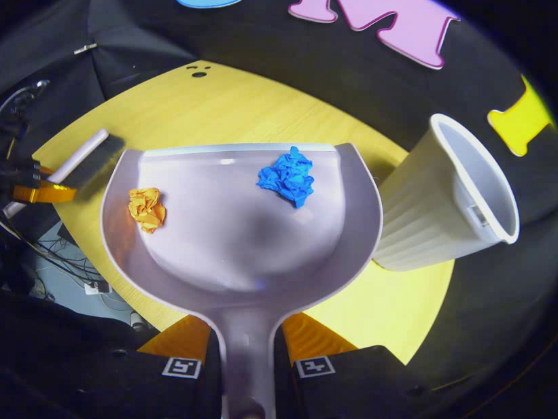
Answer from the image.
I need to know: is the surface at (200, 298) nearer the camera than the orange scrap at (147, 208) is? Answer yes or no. yes
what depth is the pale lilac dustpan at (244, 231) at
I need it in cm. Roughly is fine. 16 centimetres
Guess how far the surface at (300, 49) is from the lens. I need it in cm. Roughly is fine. 37 centimetres
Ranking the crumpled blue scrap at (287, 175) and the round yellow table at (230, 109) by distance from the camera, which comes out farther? the round yellow table
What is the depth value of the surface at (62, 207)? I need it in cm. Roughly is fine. 26 centimetres
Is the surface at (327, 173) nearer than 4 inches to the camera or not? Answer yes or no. no
